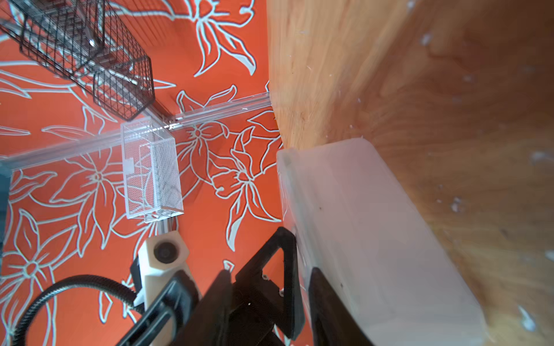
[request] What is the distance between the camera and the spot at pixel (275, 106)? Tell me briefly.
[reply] 594 millimetres from the camera.
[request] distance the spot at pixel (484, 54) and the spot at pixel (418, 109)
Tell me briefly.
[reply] Looks like 34 millimetres.
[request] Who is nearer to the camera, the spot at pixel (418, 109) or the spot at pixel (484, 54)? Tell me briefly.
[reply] The closer one is the spot at pixel (484, 54).
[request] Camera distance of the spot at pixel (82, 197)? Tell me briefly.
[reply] I'd say 646 millimetres.
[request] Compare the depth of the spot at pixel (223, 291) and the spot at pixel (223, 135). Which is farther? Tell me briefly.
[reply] Probably the spot at pixel (223, 135).
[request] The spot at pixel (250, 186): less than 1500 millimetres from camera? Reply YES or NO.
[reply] YES
